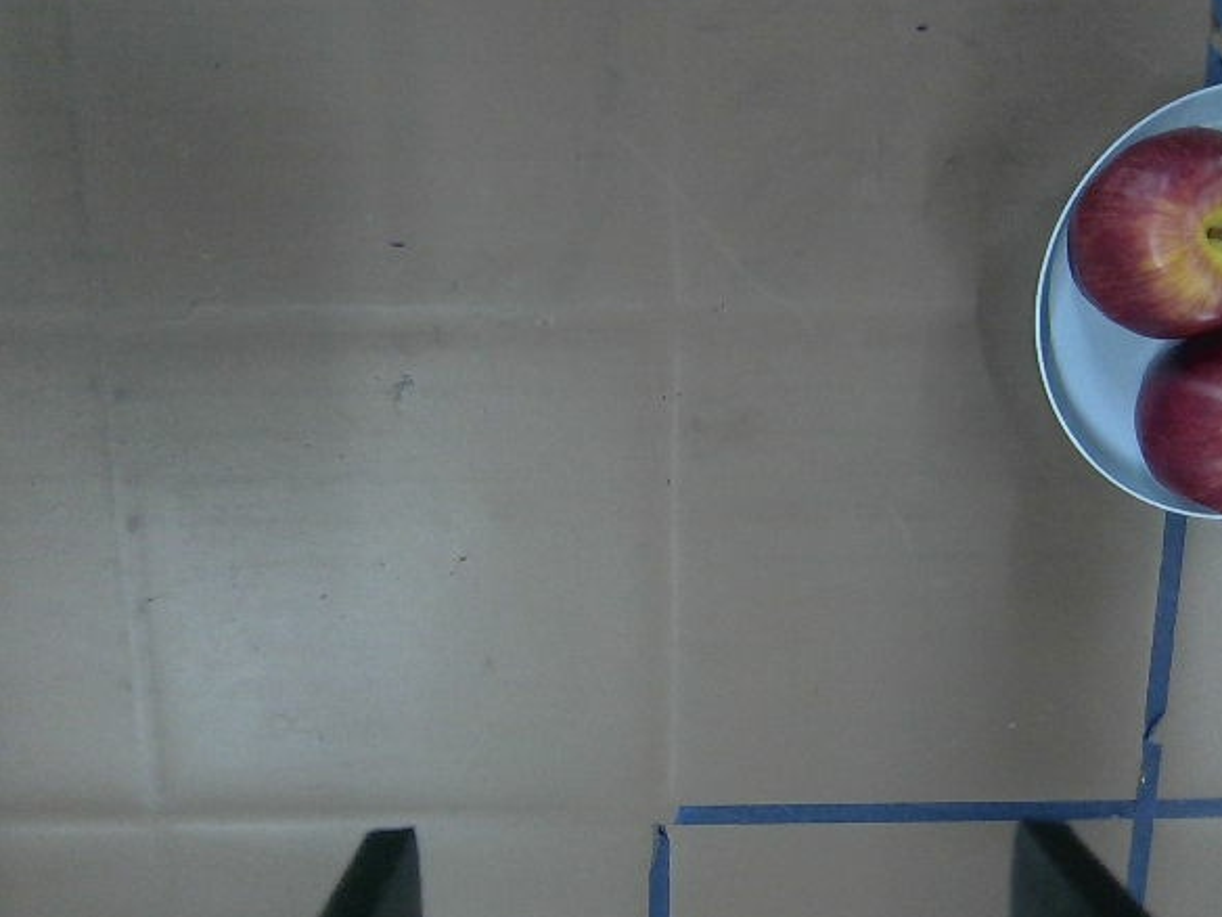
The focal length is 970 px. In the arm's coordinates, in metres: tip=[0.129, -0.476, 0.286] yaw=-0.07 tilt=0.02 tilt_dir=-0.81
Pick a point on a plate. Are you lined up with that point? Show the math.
Plate: pixel (1091, 361)
Where the gripper would land: (658, 545)
Offset right in the picture ≈ 0.192 m
Offset up in the picture ≈ 0.081 m
Picture right, in the arm's axes = (cos(yaw), sin(yaw)) = (cos(-0.07), sin(-0.07)) = (0.998, -0.070)
Picture up, in the arm's axes = (-sin(yaw), cos(yaw)) = (0.070, 0.998)
Move = offset right × picture right + offset up × picture up = 0.192 × (0.998, -0.070) + 0.081 × (0.070, 0.998) = (0.197, 0.067) m
Goal = tip + move = (0.129, -0.476) + (0.197, 0.067) = (0.326, -0.409) m
Distance to move = √(0.197² + 0.067²) = 0.208 m
Lined up (within 0.02 m)? 0.208 ≥ 0.02, so no
